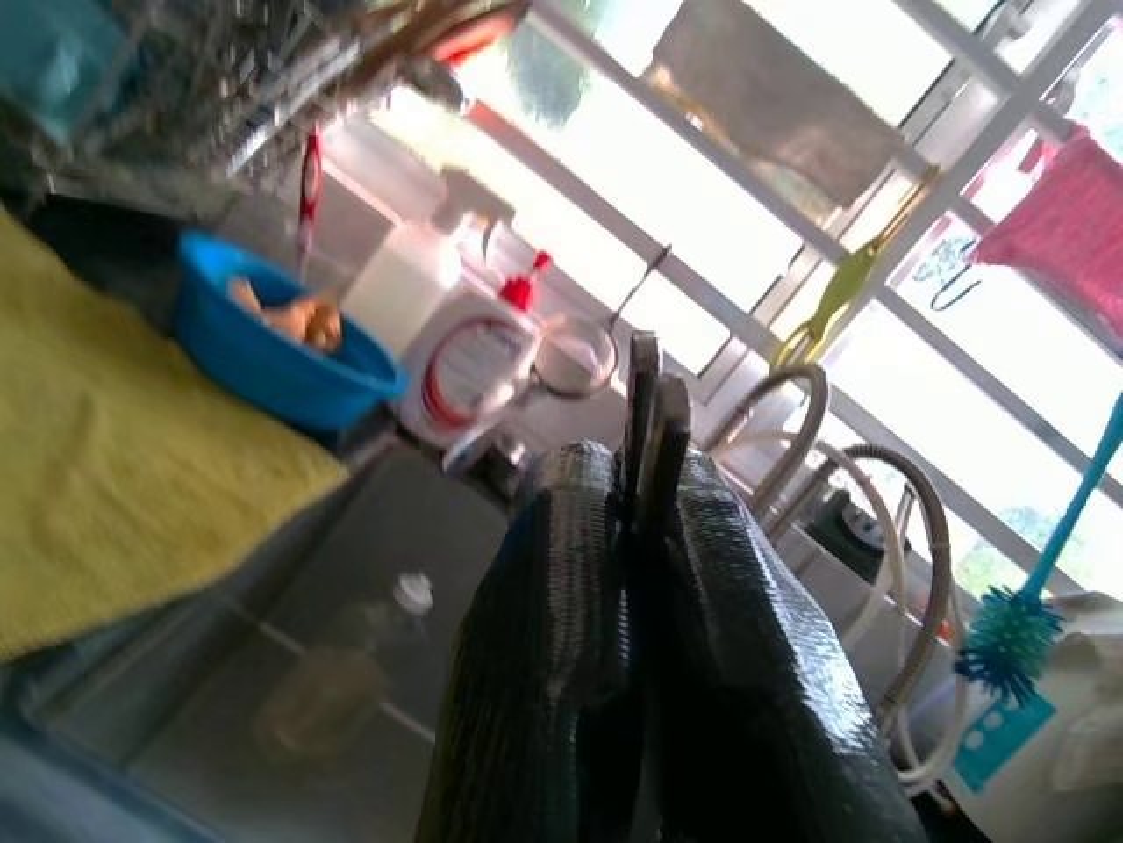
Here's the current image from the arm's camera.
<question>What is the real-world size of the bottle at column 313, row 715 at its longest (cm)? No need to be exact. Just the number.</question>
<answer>17</answer>
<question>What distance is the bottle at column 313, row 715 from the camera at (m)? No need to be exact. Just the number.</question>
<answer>0.52</answer>
